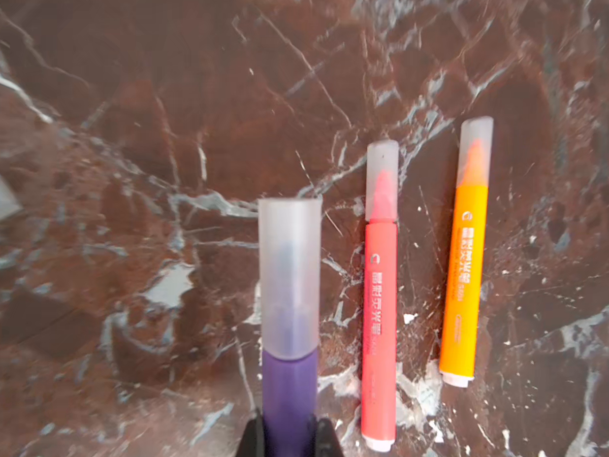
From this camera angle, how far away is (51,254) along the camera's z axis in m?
0.125

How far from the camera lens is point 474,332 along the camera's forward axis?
169 mm

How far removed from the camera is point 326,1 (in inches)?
7.08

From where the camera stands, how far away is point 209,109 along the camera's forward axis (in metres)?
0.153

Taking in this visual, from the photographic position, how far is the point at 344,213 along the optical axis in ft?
0.554

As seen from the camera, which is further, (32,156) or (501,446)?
(501,446)

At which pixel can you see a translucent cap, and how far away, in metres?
(289, 274), 0.076 metres

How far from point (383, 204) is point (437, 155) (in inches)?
2.15

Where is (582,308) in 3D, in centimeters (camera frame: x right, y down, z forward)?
(17.7, 4.9, 21.6)

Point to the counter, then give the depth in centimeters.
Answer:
[178, 84], 15.0 centimeters

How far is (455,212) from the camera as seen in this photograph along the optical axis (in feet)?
0.607

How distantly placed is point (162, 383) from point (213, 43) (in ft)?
0.470

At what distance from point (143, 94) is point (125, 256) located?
66 millimetres

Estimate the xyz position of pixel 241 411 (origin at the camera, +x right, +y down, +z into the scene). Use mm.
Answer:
(-28, 76, 141)

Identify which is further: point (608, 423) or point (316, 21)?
point (608, 423)

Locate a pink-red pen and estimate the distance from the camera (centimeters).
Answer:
[378,324], 15.4 centimeters

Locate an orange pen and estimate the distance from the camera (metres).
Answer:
[464,278], 0.173 metres

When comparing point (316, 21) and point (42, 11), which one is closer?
point (42, 11)

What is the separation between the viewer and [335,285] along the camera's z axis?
0.162 m

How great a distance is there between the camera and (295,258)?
0.076 metres

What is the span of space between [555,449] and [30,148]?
0.307 m

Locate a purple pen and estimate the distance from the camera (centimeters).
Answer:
(289, 385), 8.0 centimeters
